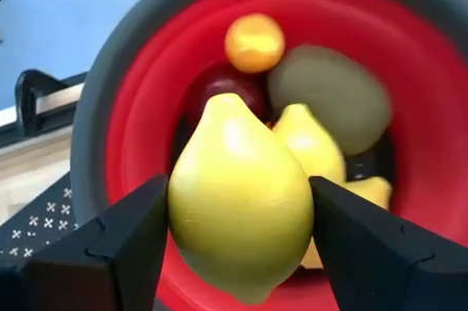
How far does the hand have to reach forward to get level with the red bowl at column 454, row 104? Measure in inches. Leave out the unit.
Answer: 2.3
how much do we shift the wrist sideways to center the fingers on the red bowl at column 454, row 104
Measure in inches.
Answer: right 4.3
